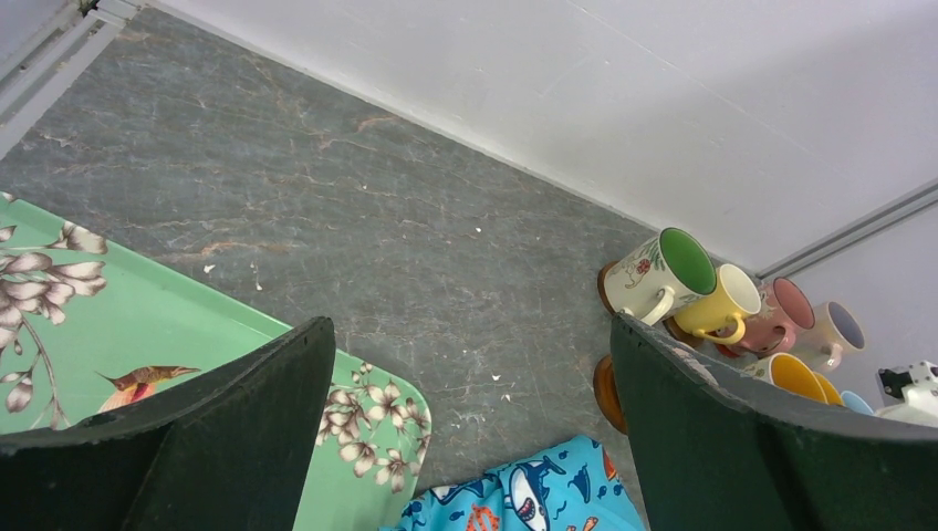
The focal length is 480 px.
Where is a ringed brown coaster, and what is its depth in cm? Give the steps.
Pixel: (601, 376)
Opposite edges: (599, 361), (614, 426)
Apparent size = √((614 - 599)² + (426 - 361)²) = 67 px
Actual size ≈ 8.0 cm
Distance = focal length · actual size / apparent size = 480 · 8.0 / 67 = 57.3 cm
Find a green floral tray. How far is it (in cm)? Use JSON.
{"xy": [115, 326], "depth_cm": 38.5}
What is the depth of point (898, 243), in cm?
79.3
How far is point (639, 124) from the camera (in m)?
0.70
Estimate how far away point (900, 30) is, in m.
0.58
